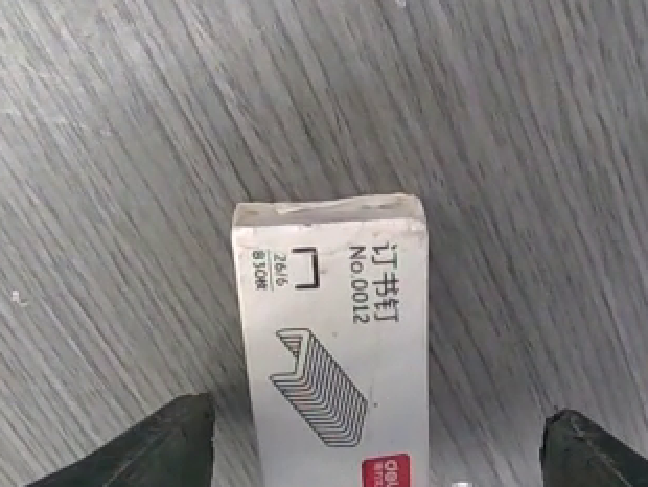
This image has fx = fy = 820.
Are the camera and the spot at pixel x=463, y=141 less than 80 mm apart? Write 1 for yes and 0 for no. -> 0
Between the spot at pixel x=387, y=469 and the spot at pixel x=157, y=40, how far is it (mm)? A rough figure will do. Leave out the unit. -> 79
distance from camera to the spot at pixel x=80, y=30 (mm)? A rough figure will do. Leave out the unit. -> 132
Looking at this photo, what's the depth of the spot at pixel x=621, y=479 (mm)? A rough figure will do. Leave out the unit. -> 98
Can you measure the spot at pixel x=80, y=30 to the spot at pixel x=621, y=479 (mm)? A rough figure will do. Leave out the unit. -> 103
